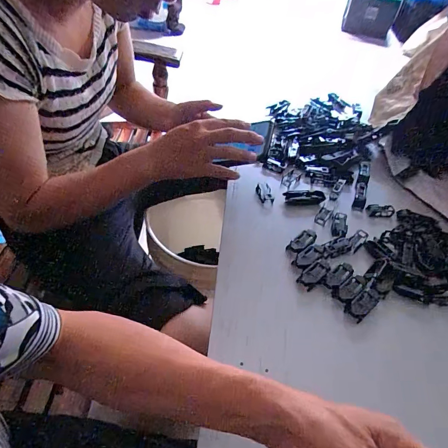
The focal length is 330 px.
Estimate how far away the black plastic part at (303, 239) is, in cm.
47.2
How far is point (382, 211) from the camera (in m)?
0.531
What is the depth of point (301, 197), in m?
0.531
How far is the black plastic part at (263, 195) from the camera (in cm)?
54.0
